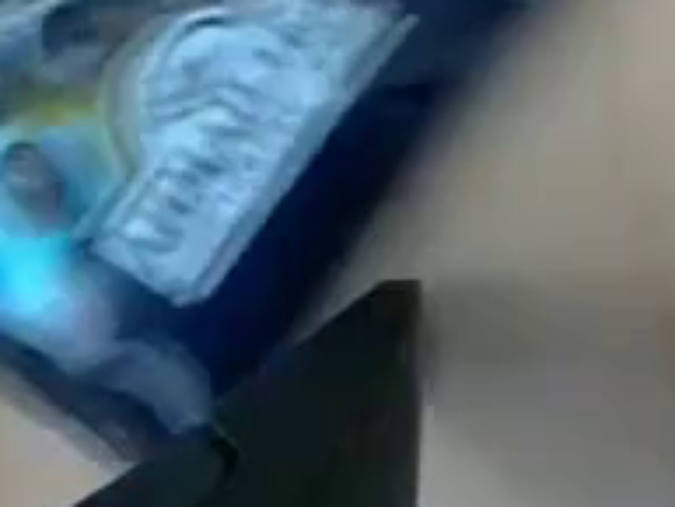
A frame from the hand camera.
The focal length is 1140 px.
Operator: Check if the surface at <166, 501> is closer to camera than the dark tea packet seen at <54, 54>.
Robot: yep
